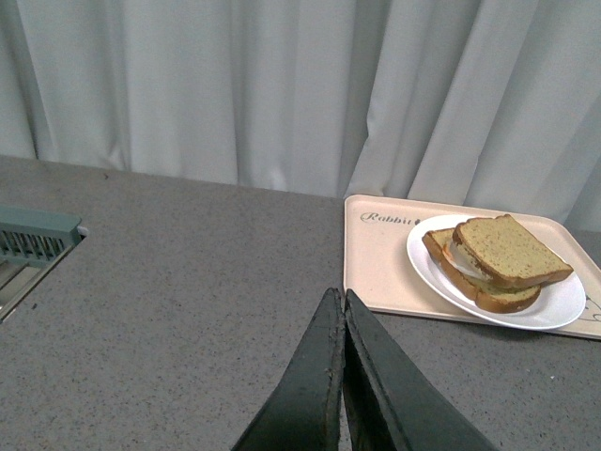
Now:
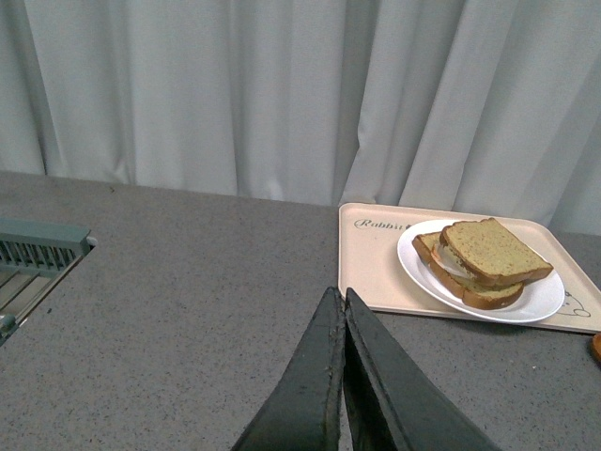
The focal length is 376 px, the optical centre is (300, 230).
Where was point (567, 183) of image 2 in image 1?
[587, 179]
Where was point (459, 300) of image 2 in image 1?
[472, 302]
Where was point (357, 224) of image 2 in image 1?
[363, 217]
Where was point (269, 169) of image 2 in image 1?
[272, 158]
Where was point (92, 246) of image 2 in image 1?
[83, 236]
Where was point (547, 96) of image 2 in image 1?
[572, 84]
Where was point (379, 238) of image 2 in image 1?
[387, 233]
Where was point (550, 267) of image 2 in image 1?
[570, 269]
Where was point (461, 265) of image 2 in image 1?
[476, 265]
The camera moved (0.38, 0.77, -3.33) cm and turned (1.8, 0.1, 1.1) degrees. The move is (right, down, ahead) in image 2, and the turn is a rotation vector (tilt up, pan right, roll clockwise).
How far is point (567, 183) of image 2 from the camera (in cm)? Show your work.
Same point in image 1: (587, 179)
Lens distortion: small
Without the rotation = (587, 179) rotated by (-1.8, -0.1, -1.1) degrees = (584, 186)
Disparity in x = 584 − 567 = 17 px
Pixels from centre = 584 − 300 = 284 px
Depth = (focal length × move right − pixels from centre × move ahead) / disparity = (376 × 0.38 − 284 × (-3.33)) / 17 = (142.88 − (-945.72)) / 17 = 1088.6 / 17 = 64.0 cm
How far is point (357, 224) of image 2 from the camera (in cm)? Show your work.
Same point in image 1: (363, 217)
Lens distortion: small
Without the rotation = (363, 217) rotated by (-1.8, -0.1, -1.1) degrees = (362, 228)
Disparity in x = 362 − 357 = 5 px, too small to triangulate
Depth by eye ≈ 66.2 cm
